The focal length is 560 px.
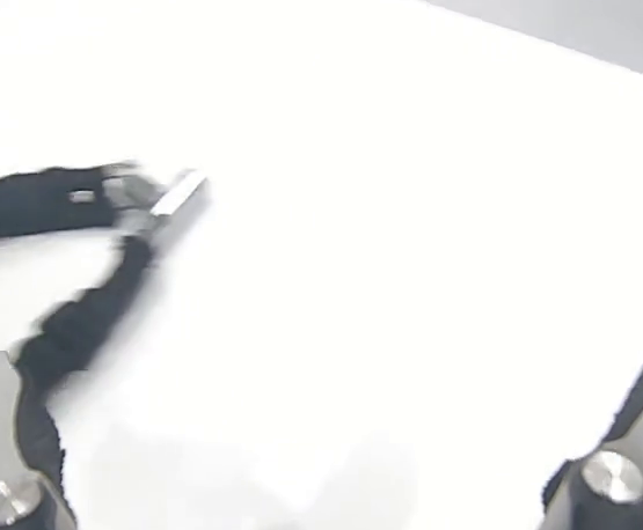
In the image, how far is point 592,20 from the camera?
6.080ft

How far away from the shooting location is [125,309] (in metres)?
0.264

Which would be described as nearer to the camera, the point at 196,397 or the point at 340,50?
the point at 196,397

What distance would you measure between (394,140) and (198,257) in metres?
0.143

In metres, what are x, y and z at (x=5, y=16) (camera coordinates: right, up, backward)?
(-0.221, 0.174, -0.394)

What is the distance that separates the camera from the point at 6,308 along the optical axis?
0.876ft

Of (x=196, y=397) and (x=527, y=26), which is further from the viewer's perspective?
(x=527, y=26)

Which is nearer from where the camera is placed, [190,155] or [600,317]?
[600,317]

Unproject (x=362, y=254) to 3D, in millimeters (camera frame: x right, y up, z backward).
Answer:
(22, 6, -301)

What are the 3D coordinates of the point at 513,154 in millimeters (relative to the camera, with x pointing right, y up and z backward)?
(119, 68, -352)

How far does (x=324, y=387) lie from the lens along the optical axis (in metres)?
0.256

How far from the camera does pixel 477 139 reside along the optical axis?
0.357 metres

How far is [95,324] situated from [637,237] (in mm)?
297

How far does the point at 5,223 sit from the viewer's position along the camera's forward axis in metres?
0.283

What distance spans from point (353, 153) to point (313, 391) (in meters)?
0.156

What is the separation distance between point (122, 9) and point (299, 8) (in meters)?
0.126

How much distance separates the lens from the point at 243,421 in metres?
0.243

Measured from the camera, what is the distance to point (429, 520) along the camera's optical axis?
8.82 inches

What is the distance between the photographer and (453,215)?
32.0cm

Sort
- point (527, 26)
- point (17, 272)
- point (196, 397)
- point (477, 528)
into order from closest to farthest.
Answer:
point (477, 528), point (196, 397), point (17, 272), point (527, 26)

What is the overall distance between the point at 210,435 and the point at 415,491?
3.65 inches

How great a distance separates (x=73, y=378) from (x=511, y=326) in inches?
8.45

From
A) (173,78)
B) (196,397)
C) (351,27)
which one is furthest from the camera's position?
(351,27)
